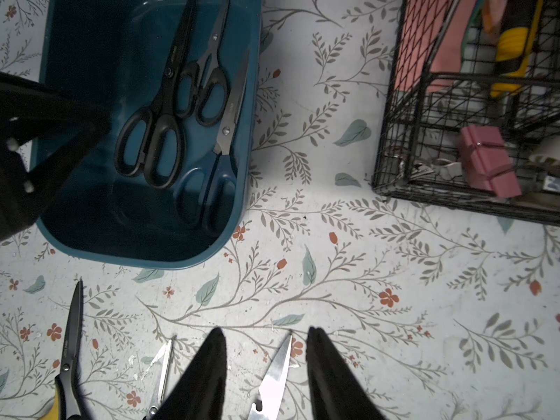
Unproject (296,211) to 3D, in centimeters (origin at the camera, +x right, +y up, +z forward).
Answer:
(1.4, -0.1, 21.5)

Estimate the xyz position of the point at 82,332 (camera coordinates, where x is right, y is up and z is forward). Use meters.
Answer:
(-0.202, -0.116, 0.233)

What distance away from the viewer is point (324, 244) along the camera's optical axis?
212mm

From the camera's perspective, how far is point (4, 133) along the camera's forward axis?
0.313 feet

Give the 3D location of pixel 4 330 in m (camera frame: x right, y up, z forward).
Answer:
(-0.296, -0.121, 0.241)

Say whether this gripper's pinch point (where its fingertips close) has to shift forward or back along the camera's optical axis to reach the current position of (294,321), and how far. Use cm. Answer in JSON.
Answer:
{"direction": "forward", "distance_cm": 11.7}

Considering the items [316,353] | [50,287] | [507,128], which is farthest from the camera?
[50,287]

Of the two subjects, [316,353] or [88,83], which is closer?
[316,353]

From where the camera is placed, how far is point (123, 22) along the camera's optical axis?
0.218 meters

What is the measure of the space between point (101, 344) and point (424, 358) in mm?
299

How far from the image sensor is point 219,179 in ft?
0.709

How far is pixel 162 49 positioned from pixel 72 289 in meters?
0.245

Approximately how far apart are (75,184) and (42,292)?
5.17 inches

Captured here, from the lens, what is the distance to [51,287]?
9.33 inches

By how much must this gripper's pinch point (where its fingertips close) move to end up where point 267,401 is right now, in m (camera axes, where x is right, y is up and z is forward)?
(-0.008, -0.109, 0.115)

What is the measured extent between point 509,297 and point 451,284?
0.043 m

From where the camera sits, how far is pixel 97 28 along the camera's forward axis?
195 millimetres

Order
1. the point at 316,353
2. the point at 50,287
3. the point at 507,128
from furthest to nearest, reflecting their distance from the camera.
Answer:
the point at 50,287 → the point at 507,128 → the point at 316,353

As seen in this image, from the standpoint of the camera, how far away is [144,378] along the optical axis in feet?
0.738

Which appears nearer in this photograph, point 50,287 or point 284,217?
point 284,217

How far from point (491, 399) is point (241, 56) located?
0.343 meters

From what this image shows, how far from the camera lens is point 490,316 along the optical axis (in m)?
0.198

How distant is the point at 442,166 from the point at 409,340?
0.137 metres

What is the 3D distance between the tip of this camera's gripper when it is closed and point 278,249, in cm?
12.1

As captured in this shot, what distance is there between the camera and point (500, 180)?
168 mm

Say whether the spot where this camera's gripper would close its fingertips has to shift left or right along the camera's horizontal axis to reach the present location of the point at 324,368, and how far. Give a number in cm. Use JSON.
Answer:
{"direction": "right", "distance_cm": 1.7}
